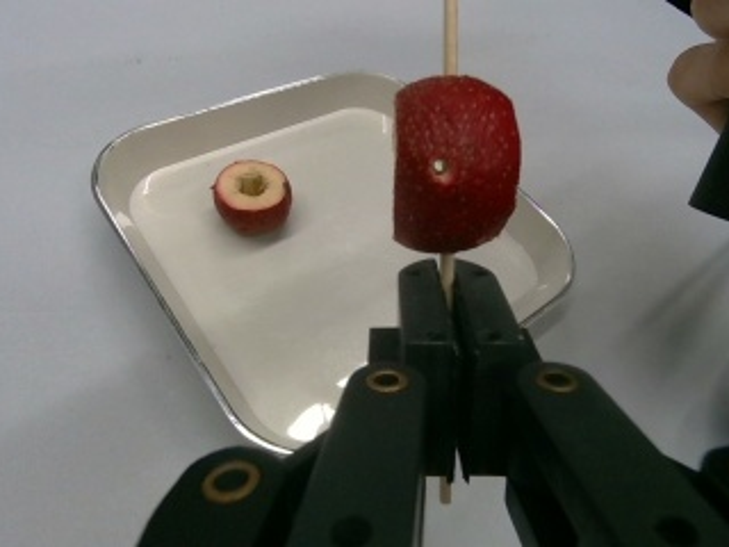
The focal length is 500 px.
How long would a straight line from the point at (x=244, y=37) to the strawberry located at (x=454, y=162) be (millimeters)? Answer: 241 mm
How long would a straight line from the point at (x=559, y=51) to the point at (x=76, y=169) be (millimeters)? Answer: 300 mm
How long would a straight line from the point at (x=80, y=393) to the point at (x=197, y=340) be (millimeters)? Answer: 37 mm
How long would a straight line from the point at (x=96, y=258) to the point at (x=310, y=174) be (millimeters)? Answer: 92 mm
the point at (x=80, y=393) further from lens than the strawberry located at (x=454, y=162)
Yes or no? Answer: yes
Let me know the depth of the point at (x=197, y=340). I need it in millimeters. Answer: 167 mm
